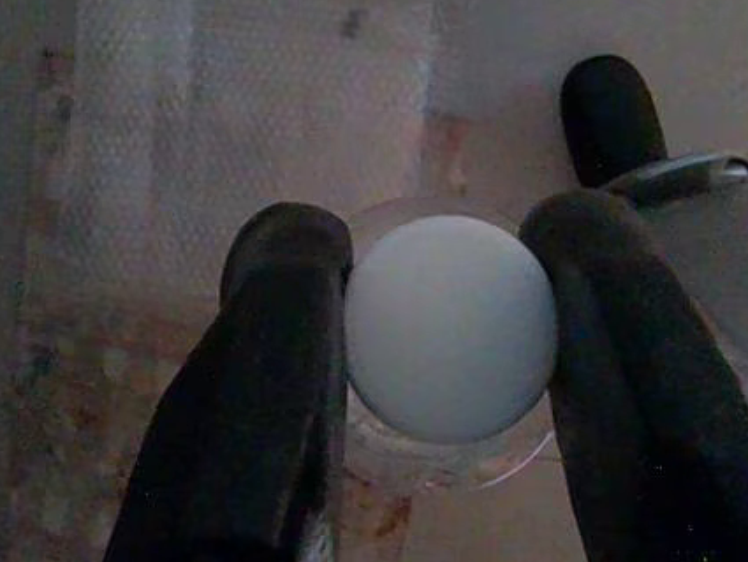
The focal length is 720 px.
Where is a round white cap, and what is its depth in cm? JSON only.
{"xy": [449, 325], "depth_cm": 8.7}
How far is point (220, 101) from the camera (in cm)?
60.0
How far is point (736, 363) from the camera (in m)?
0.06
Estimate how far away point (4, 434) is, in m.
0.70
